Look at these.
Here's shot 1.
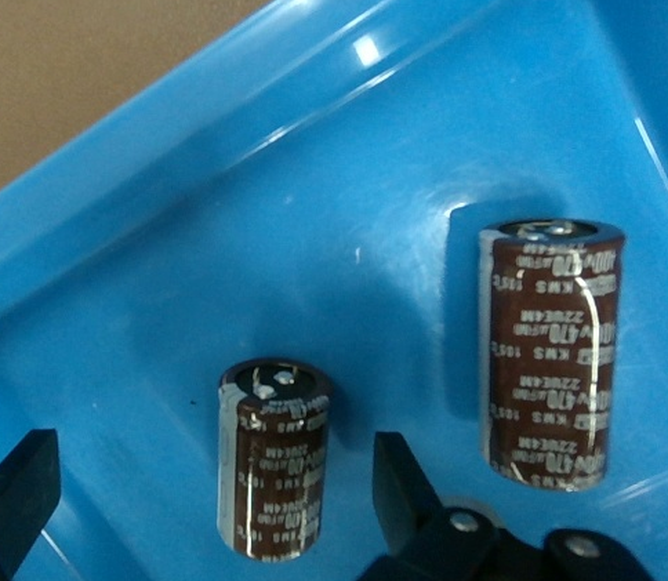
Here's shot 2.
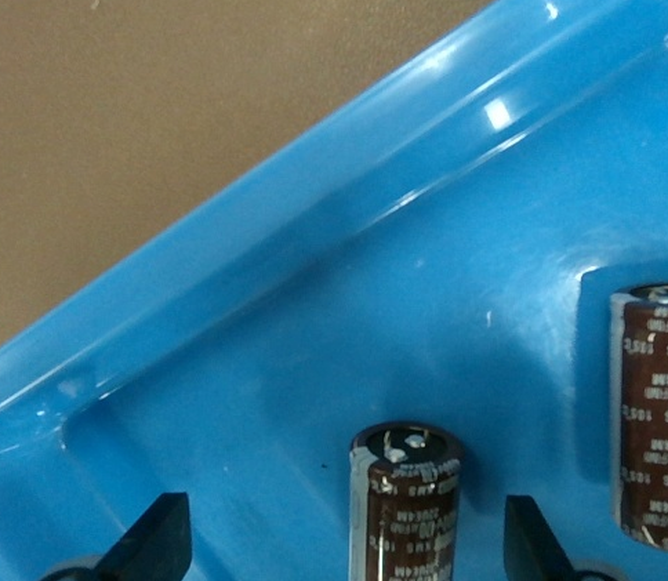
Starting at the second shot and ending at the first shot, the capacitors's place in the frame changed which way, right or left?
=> Left
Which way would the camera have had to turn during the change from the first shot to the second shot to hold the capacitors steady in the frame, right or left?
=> Right
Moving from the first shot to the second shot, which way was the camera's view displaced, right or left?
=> Left
